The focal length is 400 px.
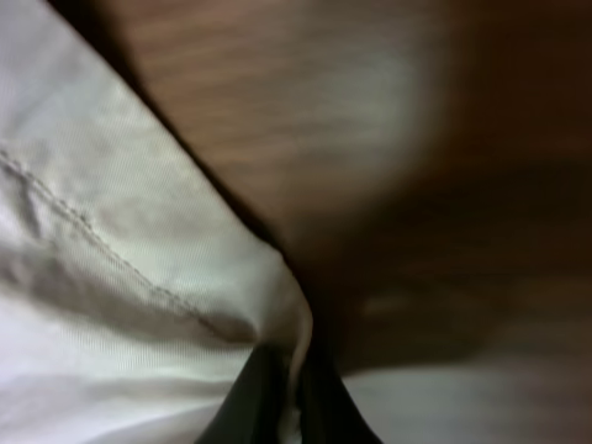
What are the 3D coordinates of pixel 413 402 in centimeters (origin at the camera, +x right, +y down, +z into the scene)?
(2.7, 4.2, 9.2)

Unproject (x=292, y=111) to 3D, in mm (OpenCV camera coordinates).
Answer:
(-1, -21, 76)

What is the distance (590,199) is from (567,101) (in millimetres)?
17

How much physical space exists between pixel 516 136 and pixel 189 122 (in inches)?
2.46

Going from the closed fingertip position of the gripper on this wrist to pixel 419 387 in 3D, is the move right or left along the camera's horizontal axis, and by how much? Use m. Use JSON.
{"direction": "right", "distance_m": 0.030}

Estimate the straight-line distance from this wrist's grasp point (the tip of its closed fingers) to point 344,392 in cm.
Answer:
2.8

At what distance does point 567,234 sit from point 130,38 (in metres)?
0.091

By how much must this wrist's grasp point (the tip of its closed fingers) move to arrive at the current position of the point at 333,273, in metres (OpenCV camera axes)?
(0.010, -0.023, -0.009)

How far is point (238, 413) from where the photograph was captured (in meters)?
0.062

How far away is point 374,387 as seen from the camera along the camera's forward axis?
0.094 meters

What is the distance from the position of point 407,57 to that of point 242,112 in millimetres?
33

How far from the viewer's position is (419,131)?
70 millimetres

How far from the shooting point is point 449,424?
0.299 ft

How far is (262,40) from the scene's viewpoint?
7.3 centimetres

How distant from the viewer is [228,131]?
0.083 metres

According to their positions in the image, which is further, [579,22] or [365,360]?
[365,360]

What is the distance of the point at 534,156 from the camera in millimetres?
66

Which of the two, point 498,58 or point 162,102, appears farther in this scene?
point 162,102

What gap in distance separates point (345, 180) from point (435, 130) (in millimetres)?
19

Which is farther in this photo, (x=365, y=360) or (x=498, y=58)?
(x=365, y=360)

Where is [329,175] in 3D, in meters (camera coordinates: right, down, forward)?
(0.007, -0.009, 0.079)

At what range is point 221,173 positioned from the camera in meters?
0.087

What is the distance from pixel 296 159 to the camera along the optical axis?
0.080 metres

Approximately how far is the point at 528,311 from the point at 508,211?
0.021 meters
